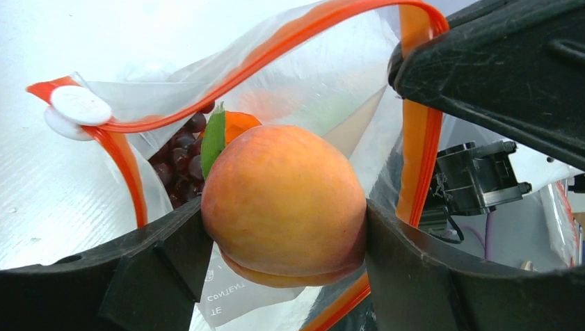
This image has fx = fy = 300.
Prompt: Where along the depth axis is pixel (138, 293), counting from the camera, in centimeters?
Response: ~7.4 cm

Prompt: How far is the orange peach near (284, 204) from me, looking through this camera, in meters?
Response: ~0.108 m

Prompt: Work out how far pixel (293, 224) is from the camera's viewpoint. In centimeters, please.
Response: ~11.0 cm

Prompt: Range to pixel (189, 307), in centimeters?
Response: ~10.8 cm

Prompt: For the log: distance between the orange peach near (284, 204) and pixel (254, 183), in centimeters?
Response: ~1.3 cm

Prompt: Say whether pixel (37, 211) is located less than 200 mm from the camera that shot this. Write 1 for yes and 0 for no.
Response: 0

